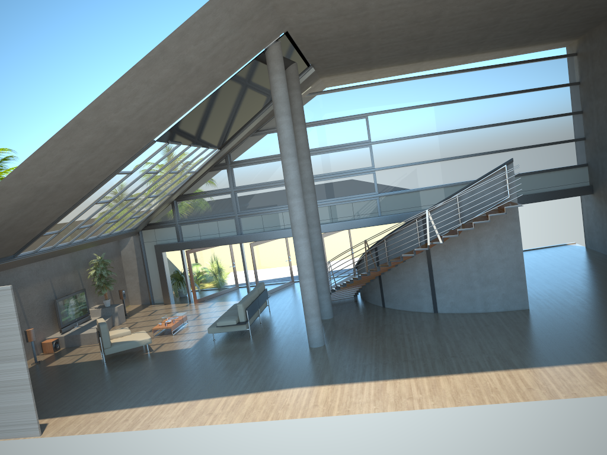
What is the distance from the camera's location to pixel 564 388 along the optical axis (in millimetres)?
8264

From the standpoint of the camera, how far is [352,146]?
17.7 m

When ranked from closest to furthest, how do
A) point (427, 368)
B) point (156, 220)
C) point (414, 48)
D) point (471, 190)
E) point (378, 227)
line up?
point (427, 368) → point (471, 190) → point (414, 48) → point (156, 220) → point (378, 227)

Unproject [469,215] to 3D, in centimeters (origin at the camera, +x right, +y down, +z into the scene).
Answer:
(401, -28, 1268)

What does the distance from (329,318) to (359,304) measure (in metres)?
1.47

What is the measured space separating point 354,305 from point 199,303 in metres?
6.45

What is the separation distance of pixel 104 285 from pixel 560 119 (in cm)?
1631

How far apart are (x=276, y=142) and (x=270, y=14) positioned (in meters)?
8.13

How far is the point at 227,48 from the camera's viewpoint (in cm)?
1020

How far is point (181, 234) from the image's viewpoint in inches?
765

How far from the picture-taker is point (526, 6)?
489 inches

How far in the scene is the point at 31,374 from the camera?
522 inches

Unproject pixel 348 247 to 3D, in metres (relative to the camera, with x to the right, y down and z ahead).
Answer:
(1.65, 0.75, 19.40)

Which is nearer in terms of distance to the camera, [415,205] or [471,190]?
[471,190]

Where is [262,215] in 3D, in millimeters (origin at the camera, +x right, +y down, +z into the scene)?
(-1450, -407, 18501)

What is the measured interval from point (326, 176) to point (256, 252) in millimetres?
3572

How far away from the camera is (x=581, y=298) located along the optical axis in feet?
42.1

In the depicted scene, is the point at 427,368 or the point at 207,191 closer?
the point at 427,368

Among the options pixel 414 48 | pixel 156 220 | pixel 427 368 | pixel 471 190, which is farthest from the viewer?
pixel 156 220

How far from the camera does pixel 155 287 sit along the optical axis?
20.2 meters

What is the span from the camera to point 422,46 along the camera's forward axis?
15.0 m

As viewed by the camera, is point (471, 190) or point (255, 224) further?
point (255, 224)

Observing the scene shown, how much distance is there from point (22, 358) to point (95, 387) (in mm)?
2631
